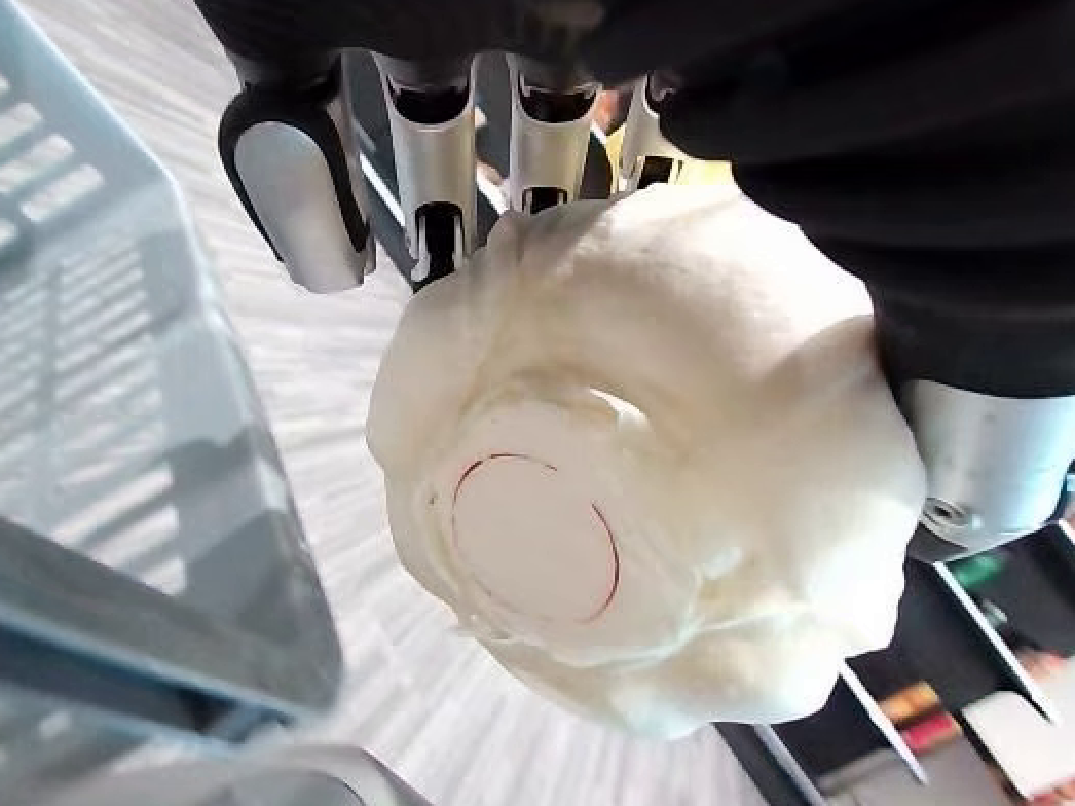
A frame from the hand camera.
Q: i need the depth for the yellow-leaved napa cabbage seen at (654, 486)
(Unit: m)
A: 0.088 m
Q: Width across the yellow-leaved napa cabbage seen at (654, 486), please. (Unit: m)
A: 0.083 m
